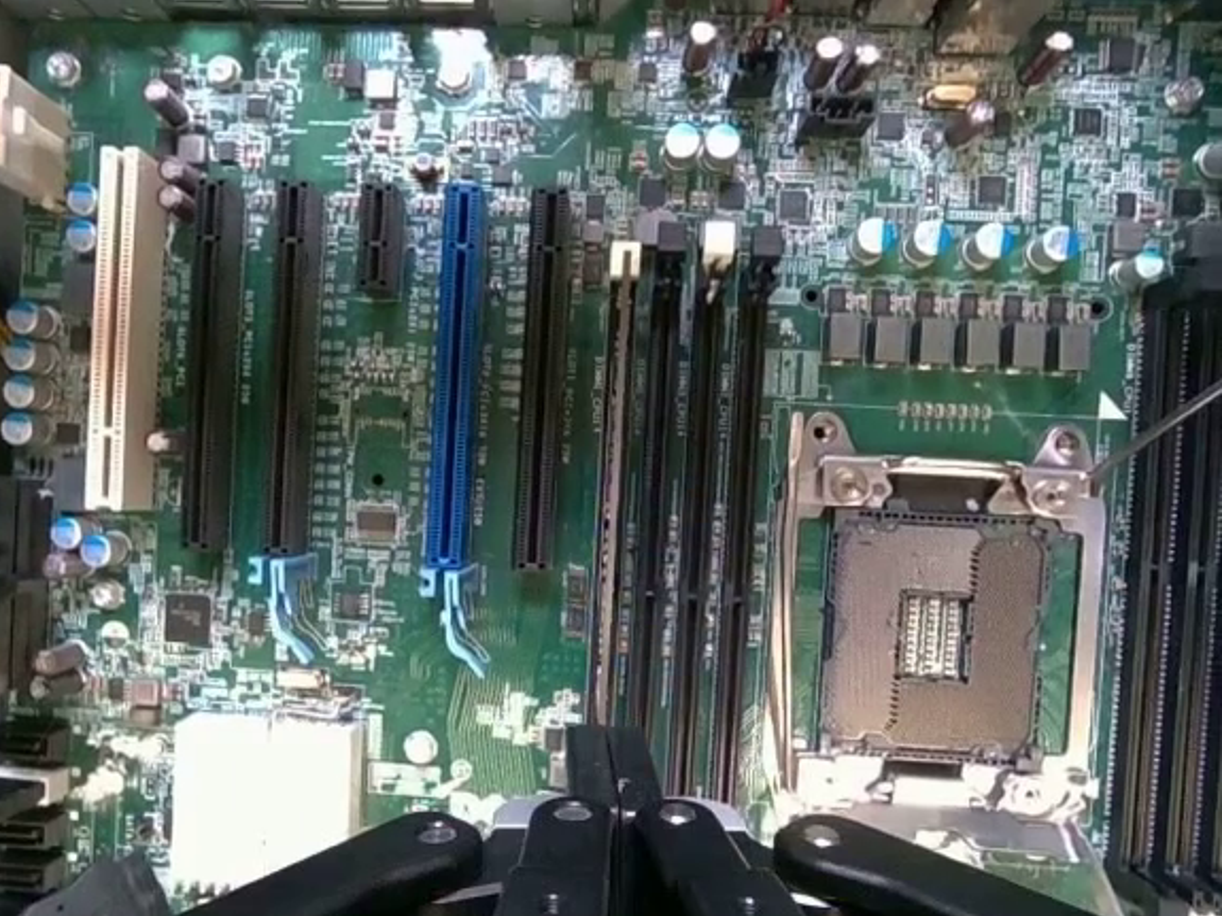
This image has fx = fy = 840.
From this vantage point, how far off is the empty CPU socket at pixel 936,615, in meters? 0.198 meters
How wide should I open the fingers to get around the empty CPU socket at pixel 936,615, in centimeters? 4.7 centimeters
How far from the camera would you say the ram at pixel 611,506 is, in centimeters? 20.1 centimeters
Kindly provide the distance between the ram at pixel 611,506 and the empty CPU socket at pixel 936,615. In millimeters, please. 81 millimeters
